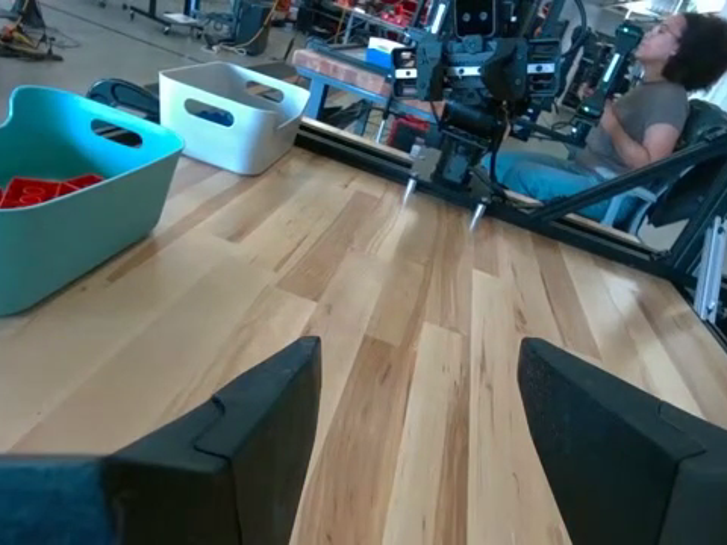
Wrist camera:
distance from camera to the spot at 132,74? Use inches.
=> 149.1 in
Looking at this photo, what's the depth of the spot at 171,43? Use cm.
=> 479.3 cm
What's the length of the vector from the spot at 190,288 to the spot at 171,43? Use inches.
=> 206.4 in
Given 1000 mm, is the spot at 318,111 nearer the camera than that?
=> no
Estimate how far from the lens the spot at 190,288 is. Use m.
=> 0.364 m
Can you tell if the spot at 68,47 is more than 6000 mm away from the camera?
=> no
